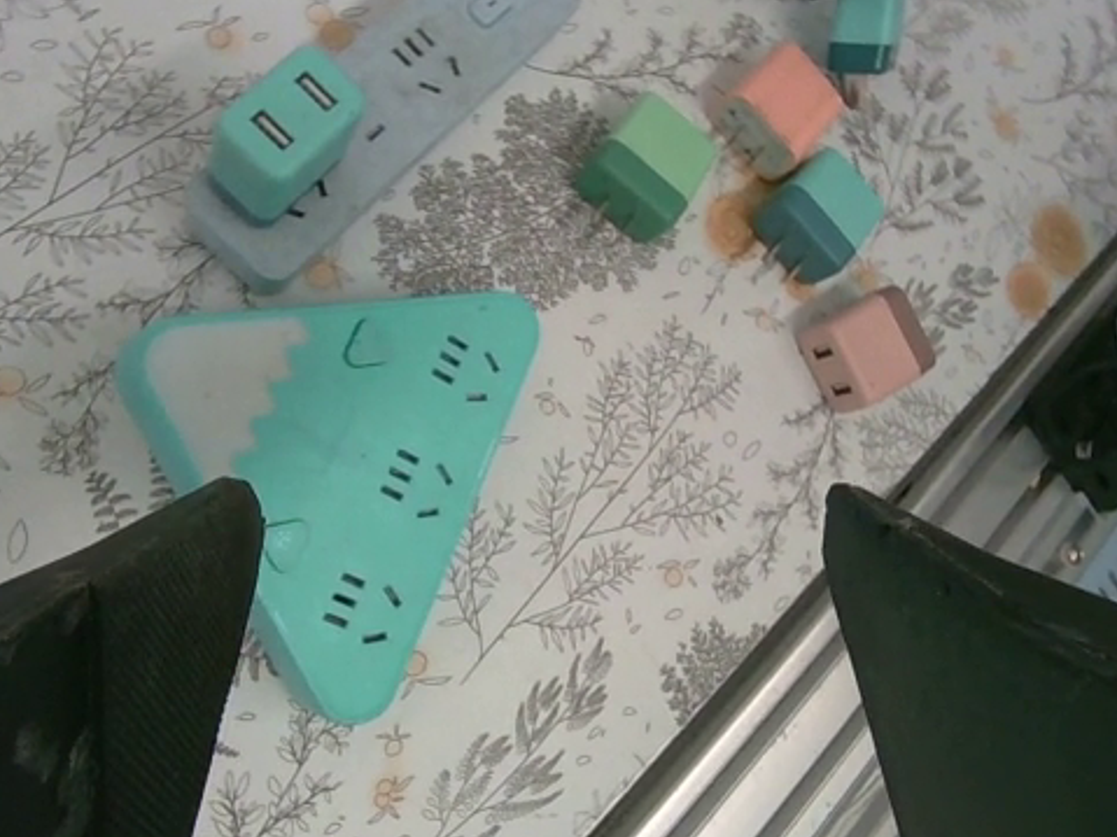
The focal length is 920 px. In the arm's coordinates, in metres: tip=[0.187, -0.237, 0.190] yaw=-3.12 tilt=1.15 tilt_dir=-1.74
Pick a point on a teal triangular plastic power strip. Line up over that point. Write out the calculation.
Teal triangular plastic power strip: at (362, 488)
Where the gripper would land: (364, 549)
Gap right in the picture: about -0.002 m
Gap up in the picture: about 0.019 m
Picture right, in the arm's axes = (cos(yaw), sin(yaw)) = (cos(-3.12), sin(-3.12)) = (-1.000, -0.022)
Picture up, in the arm's axes = (-sin(yaw), cos(yaw)) = (0.022, -1.000)
Move = gap right * picture right + gap up * picture up = -0.002 * (-1.000, -0.022) + 0.019 * (0.022, -1.000) = (0.002, -0.019) m
Target = tip + move = (0.187, -0.237) + (0.002, -0.019) = (0.189, -0.256) m
Distance to move = sqrt(0.002^2 + (-0.019)^2) = 0.019 m
Lined up before the move (within 0.02 m)? 0.019 < 0.02, so yes
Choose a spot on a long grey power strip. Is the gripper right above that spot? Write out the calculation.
Long grey power strip: at (458, 31)
Where the gripper would land: (364, 549)
Gap right in the picture: about 0.026 m
Gap up in the picture: about 0.188 m
Picture right, in the arm's axes = (cos(yaw), sin(yaw)) = (cos(-3.12), sin(-3.12)) = (-1.000, -0.022)
Picture up, in the arm's axes = (-sin(yaw), cos(yaw)) = (0.022, -1.000)
Move = gap right * picture right + gap up * picture up = 0.026 * (-1.000, -0.022) + 0.188 * (0.022, -1.000) = (-0.022, -0.189) m
Target = tip + move = (0.187, -0.237) + (-0.022, -0.189) = (0.165, -0.426) m
Distance to move = sqrt((-0.022)^2 + (-0.189)^2) = 0.190 m
Lined up (within 0.02 m)? 0.190 >= 0.02, so no
